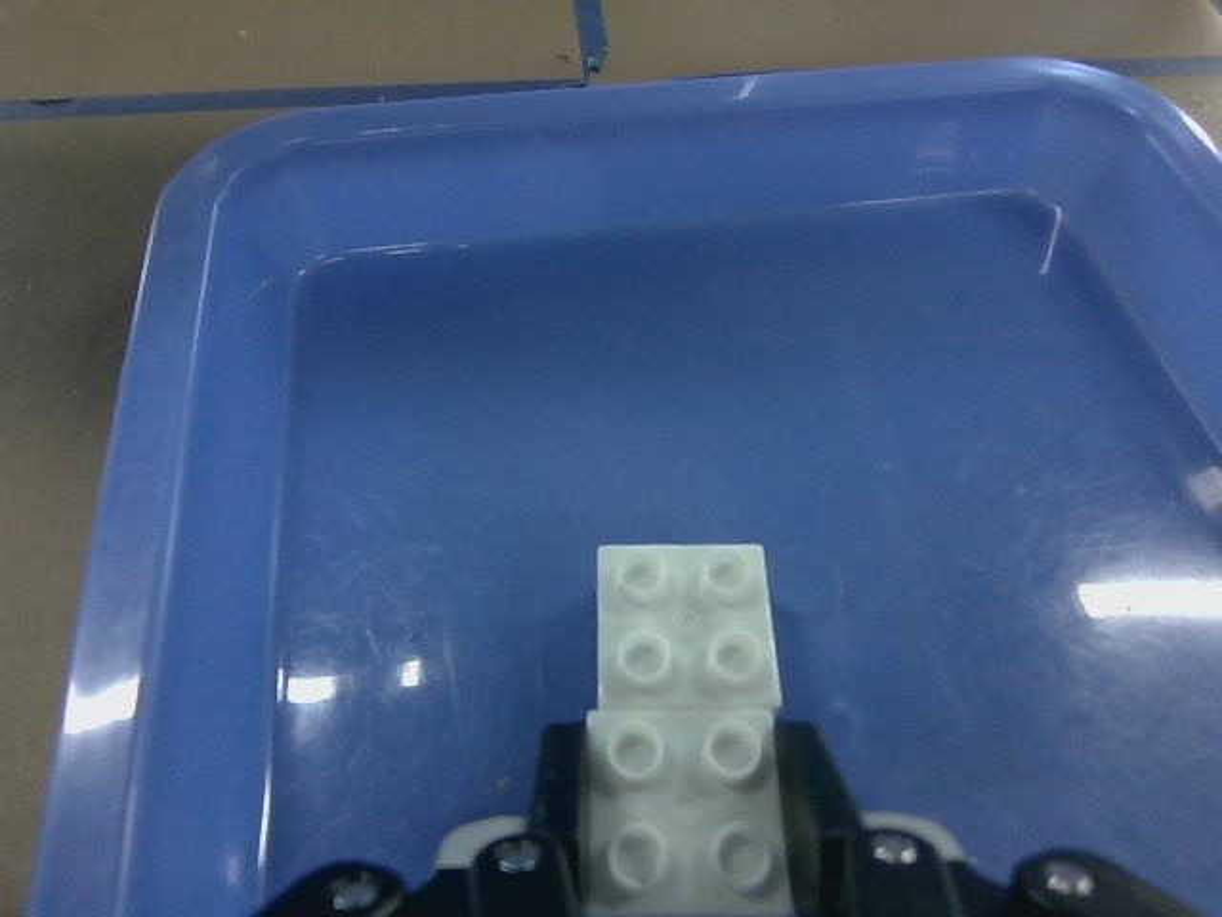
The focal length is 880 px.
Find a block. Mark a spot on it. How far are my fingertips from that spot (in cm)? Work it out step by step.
Where the fingertips would meet: at (682, 784), depth ≈ 16.0 cm
Block: at (684, 612), depth ≈ 16.2 cm
Forward = object depth − fingertip depth = 16.2 − 16.0 = 0.2 cm
Right of the fingertips ≈ 0.1 cm
Down from the fingertips ≈ -3.1 cm
Straight-line distance = √(forward² + right² + down²) = √(0.2² + 0.1² + (-3.1)²) = 3.1 cm
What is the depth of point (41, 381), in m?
0.217
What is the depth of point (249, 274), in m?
0.218
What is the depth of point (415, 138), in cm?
22.6
